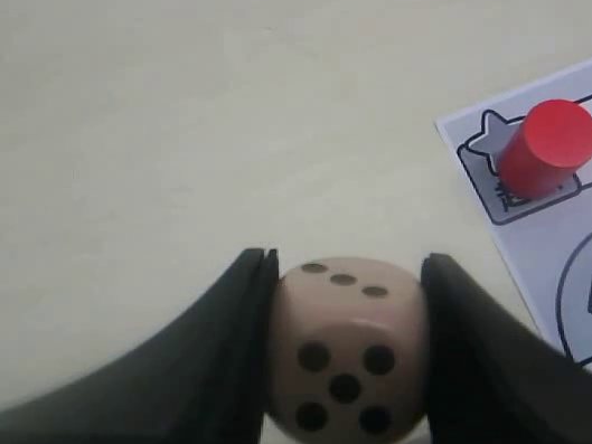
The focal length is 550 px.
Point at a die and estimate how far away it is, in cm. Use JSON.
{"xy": [347, 358], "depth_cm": 10.0}
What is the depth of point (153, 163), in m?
0.313
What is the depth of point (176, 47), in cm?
33.7
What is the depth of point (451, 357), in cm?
9.5
